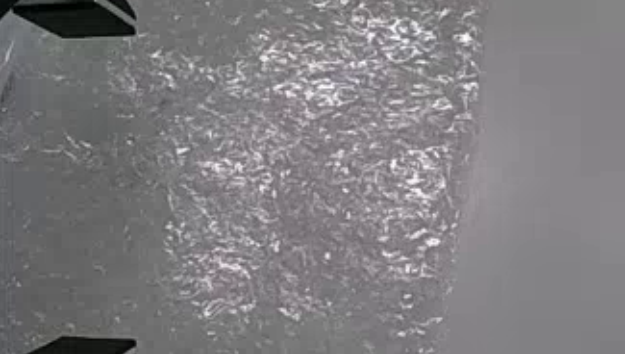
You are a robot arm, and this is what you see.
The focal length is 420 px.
**Question:** Between the spot at pixel x=585, y=91 and the spot at pixel x=514, y=197, how far is it, in inches? Roughly is fine.
**Answer:** Approximately 3 inches.

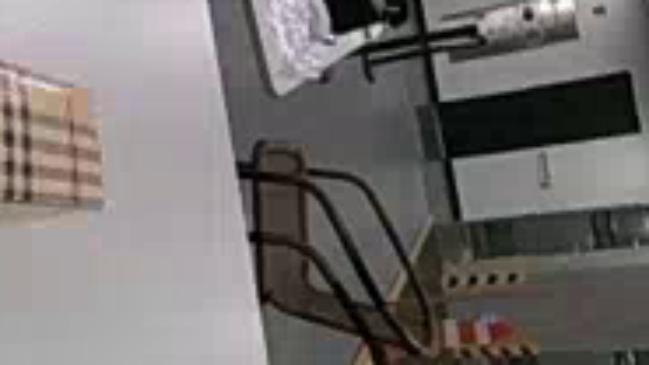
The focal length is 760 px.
**Question:** Between the spot at pixel x=359, y=93 and the spot at pixel x=128, y=310, how far is it, in inches? Roughly is fine.
**Answer:** Approximately 244 inches.

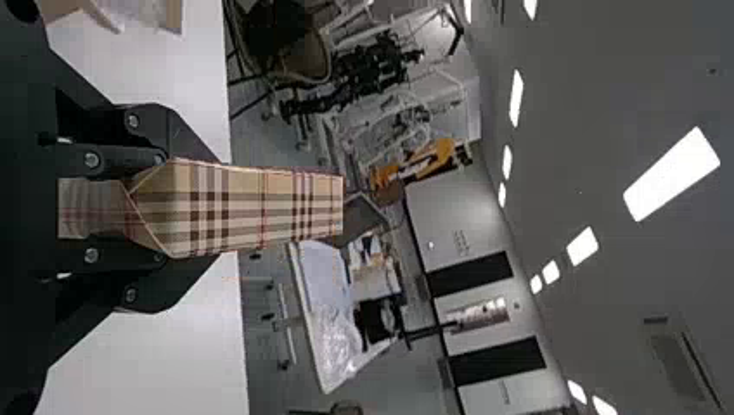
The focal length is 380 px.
**Question:** Between the spot at pixel x=656, y=265 and the spot at pixel x=263, y=294, how far is it, in inches? Roughly is fine.
**Answer:** Approximately 127 inches.

